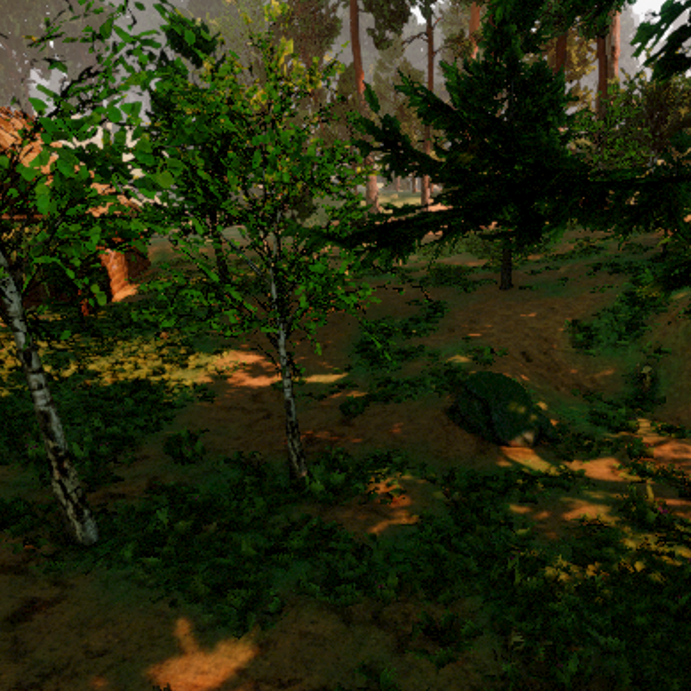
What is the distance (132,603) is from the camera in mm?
6745

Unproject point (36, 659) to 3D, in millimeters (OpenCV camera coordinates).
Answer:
(-3270, 3376, 5996)

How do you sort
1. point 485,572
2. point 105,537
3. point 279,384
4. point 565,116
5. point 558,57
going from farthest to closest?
point 558,57 > point 565,116 > point 279,384 > point 105,537 > point 485,572

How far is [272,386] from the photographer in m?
14.5

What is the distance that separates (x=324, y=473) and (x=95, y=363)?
9.56 m

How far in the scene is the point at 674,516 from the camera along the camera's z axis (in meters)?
7.85

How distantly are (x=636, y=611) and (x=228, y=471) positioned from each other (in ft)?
23.1

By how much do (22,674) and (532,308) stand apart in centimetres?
1490

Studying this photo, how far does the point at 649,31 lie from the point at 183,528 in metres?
8.62

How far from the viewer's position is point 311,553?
7.41 meters

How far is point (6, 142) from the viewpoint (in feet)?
85.8

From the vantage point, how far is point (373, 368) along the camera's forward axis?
561 inches

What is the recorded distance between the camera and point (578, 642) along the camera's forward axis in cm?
554

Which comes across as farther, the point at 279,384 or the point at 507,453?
the point at 279,384

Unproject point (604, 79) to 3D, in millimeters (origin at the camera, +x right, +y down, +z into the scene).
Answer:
(13492, -13456, 30291)

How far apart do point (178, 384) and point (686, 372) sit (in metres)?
11.8

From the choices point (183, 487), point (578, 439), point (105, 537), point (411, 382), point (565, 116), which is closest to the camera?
point (105, 537)

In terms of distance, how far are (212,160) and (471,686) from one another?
19.5 meters

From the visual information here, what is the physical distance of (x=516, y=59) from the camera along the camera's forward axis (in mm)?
16951

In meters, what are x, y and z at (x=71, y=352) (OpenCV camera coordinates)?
(-7.73, 0.38, 17.34)

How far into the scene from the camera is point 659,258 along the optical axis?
17726 mm

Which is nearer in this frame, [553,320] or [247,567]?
[247,567]

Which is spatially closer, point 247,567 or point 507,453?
point 247,567
